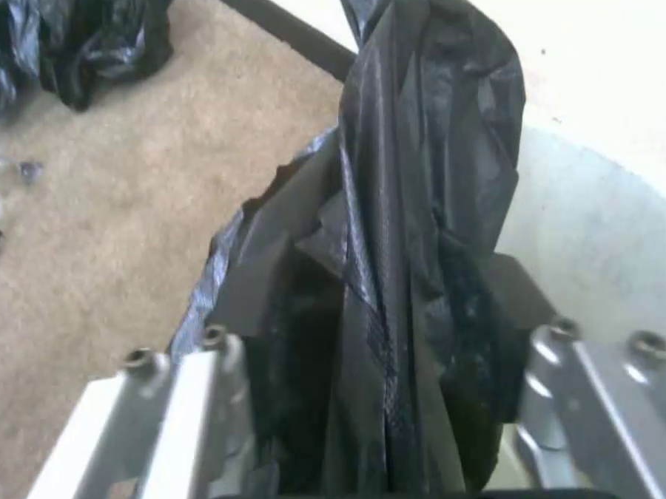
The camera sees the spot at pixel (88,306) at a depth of 49.7 centimetres.
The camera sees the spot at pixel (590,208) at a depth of 23.3 centimetres.
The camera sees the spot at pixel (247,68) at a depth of 69.1 centimetres.
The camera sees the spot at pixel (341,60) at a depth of 62.3 centimetres.
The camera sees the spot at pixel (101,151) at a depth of 61.5 centimetres.
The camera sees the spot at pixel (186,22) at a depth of 75.4 centimetres.
